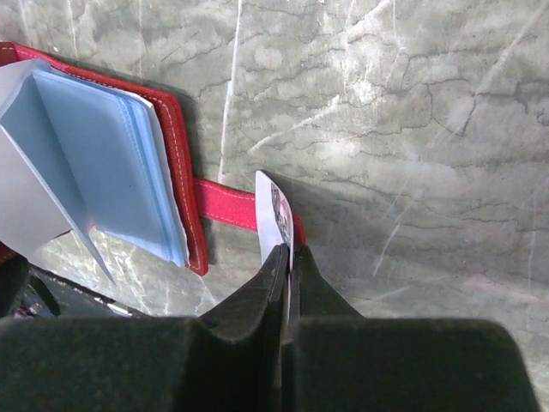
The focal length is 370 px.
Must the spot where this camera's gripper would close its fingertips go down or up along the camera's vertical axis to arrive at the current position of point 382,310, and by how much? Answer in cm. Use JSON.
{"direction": "down", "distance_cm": 2.9}

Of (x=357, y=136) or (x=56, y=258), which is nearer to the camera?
(x=357, y=136)

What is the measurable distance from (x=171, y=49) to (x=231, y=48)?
2.7 cm

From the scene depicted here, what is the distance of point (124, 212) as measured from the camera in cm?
19.2

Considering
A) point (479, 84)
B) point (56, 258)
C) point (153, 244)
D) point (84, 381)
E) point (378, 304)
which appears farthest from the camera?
point (56, 258)

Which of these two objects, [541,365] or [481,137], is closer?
[481,137]

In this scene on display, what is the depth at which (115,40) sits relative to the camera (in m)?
0.150

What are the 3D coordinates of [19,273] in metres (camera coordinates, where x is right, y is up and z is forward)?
(-0.122, -0.032, 0.189)

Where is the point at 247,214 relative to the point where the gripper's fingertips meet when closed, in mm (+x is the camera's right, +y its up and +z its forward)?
(-20, 14, 20)

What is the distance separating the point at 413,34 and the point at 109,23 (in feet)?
0.377

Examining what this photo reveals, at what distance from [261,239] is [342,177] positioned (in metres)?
0.054

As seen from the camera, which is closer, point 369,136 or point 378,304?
point 369,136

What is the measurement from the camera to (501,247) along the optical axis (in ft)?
0.378

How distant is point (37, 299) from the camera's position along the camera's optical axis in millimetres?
408

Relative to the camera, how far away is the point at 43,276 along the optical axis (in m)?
0.384

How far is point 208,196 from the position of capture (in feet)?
0.575

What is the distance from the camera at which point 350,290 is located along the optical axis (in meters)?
0.166

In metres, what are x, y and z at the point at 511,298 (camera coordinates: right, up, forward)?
(0.084, -0.033, 0.124)

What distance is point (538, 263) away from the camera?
0.112 meters

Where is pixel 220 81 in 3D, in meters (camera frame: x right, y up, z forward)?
(-0.019, 0.045, 0.135)

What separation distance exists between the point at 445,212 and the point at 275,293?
65 mm

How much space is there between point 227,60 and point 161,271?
0.534 feet

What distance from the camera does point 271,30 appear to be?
0.114m

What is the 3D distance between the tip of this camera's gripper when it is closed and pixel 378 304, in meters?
0.048

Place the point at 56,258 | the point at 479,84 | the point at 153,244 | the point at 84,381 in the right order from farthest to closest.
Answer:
the point at 56,258, the point at 153,244, the point at 479,84, the point at 84,381

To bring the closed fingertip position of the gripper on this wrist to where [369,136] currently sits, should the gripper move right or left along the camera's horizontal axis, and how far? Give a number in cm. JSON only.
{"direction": "right", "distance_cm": 2.3}
